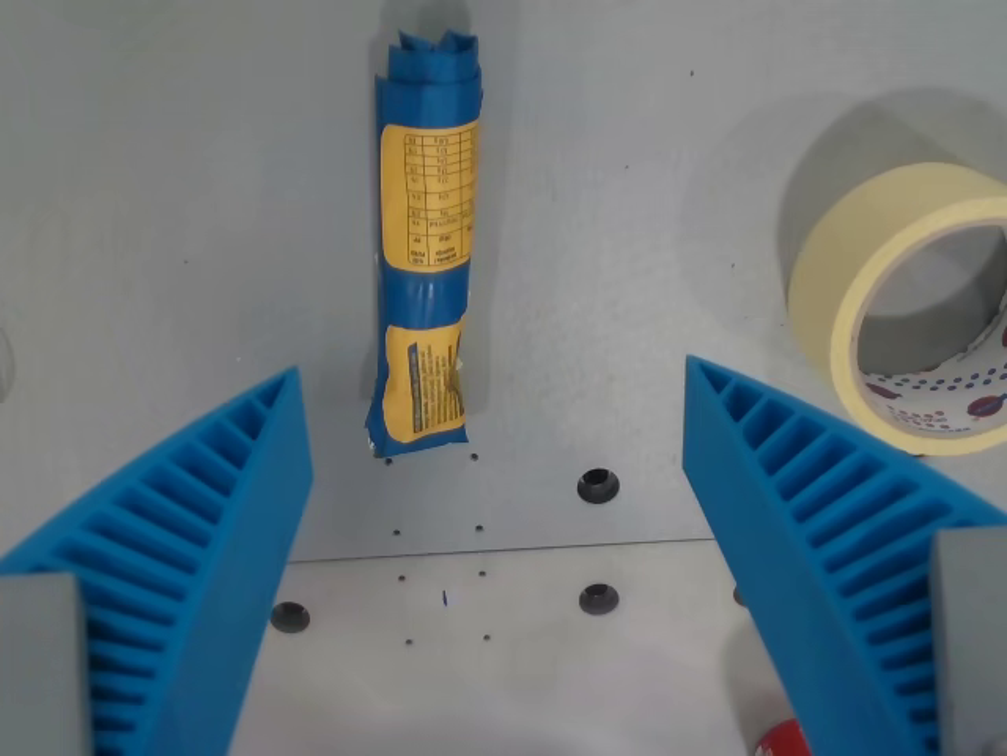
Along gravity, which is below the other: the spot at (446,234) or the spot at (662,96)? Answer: The spot at (662,96).
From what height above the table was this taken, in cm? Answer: Approximately 34.5 cm.
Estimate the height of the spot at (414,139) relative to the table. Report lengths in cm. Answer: Approximately 3.3 cm.
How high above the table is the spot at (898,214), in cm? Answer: Approximately 3.6 cm.
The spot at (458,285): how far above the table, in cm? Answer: Approximately 2.7 cm.
